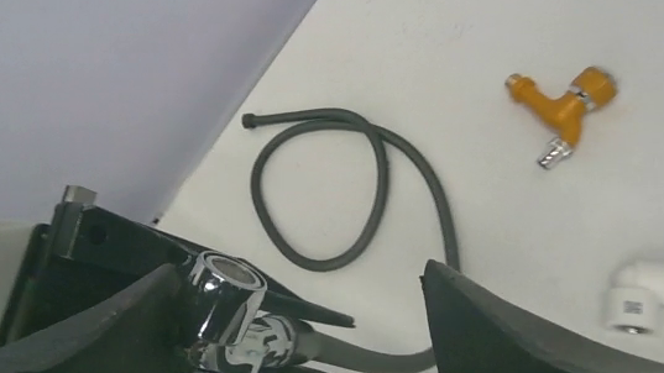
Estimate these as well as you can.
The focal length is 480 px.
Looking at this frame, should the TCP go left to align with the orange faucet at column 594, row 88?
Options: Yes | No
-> No
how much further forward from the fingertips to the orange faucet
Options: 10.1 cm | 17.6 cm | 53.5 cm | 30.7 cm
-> 30.7 cm
